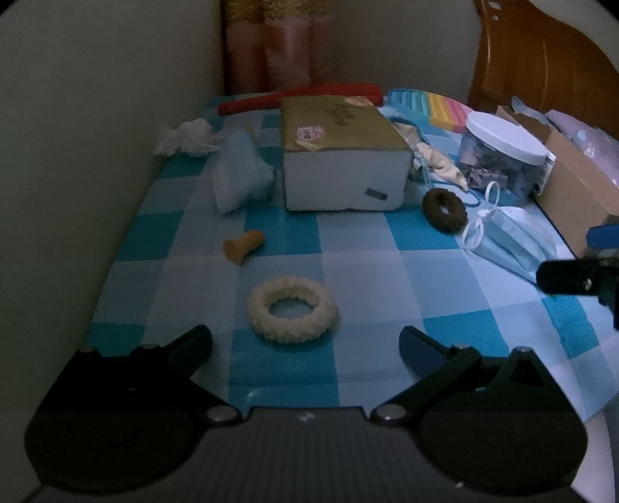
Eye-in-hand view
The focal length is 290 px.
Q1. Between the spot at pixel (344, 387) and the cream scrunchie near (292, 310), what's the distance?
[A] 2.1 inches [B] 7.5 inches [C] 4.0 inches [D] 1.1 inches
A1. [A]

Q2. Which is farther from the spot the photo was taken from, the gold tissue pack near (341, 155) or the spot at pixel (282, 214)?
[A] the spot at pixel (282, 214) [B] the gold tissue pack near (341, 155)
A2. [A]

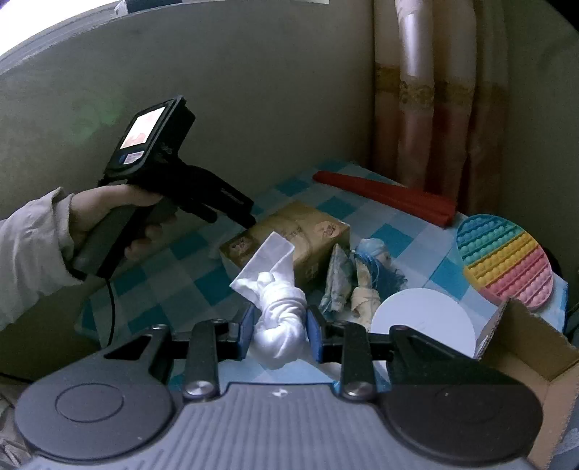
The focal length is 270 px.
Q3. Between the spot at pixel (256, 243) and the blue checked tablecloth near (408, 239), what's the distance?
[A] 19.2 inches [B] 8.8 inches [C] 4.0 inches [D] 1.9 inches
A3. [B]

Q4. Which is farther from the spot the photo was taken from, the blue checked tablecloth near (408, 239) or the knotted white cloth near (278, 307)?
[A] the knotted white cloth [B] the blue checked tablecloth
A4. [B]

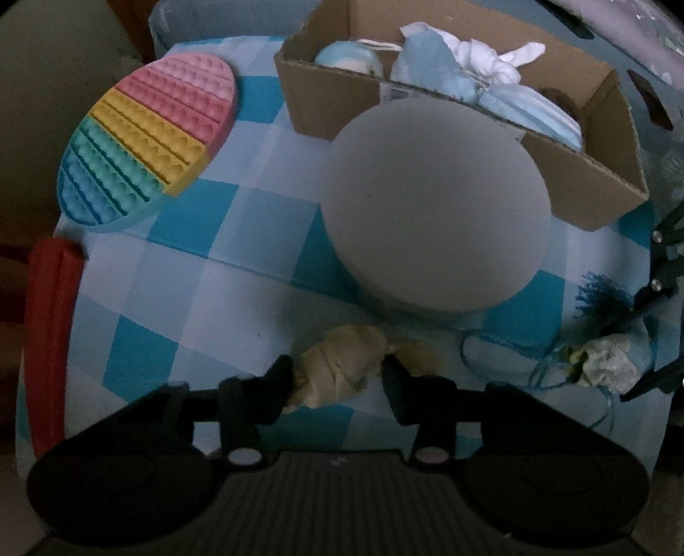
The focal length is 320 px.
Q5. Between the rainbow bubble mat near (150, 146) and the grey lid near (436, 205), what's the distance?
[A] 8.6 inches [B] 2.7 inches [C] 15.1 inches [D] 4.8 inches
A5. [A]

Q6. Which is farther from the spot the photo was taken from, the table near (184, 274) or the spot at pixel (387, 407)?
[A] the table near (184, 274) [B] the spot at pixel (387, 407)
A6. [A]

